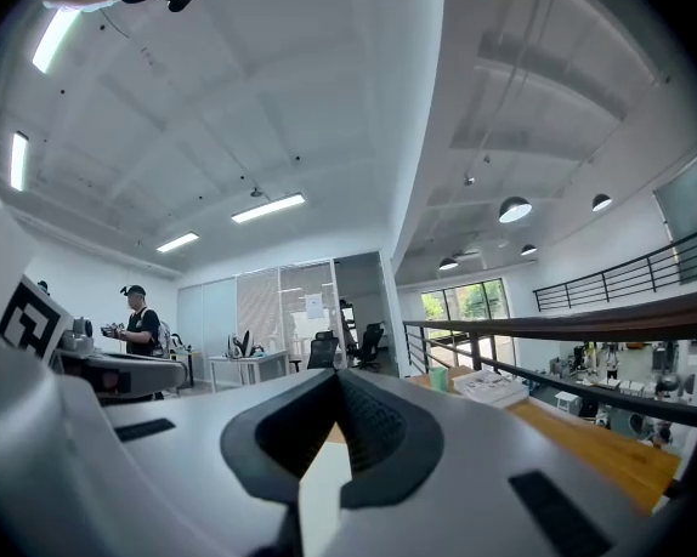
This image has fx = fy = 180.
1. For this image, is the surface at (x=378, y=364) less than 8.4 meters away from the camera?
Yes
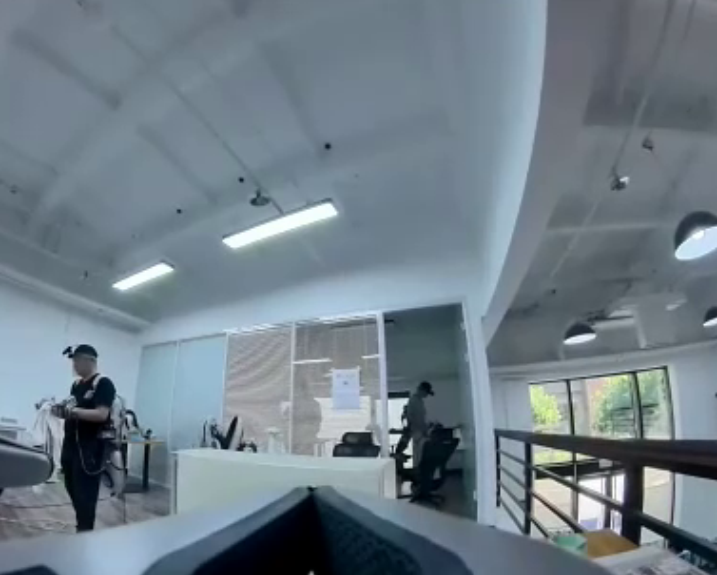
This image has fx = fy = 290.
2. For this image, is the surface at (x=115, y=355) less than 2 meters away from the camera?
No
